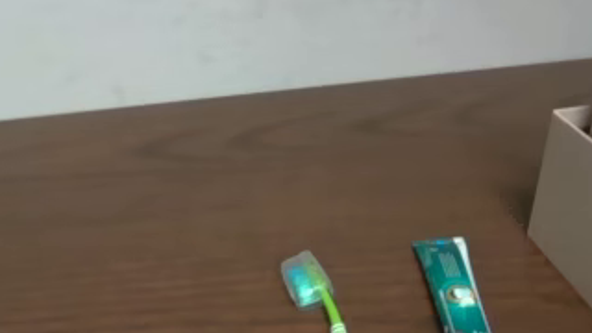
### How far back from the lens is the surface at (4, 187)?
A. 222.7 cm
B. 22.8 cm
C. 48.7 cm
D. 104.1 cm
C

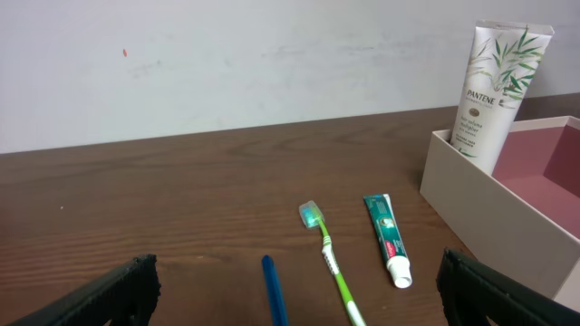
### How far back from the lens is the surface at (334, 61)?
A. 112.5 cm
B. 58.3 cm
B

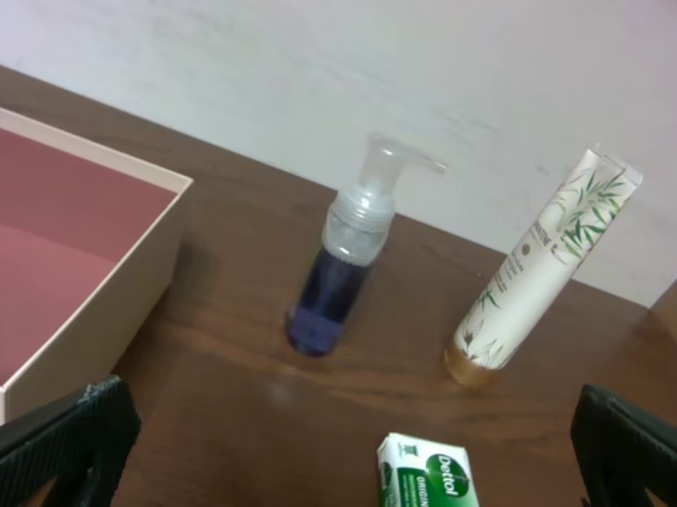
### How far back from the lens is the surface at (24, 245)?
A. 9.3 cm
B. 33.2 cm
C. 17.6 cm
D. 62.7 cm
B

